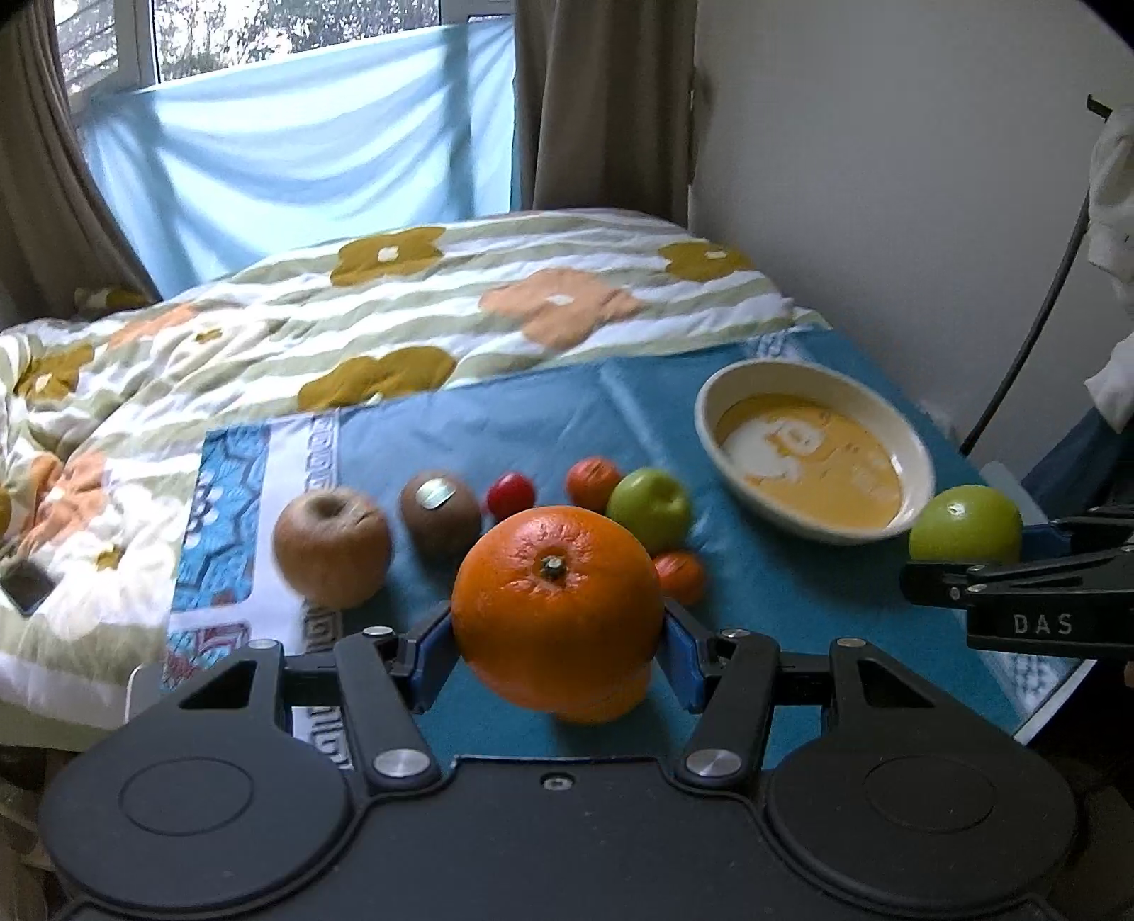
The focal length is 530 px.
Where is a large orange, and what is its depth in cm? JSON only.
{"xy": [557, 596], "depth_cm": 11.7}
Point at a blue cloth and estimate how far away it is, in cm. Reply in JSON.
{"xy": [222, 171], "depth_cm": 108.0}
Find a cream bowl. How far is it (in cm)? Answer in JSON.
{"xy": [738, 382], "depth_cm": 41.9}
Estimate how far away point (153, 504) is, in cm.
59.8
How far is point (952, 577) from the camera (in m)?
0.149
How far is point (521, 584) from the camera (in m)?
0.120
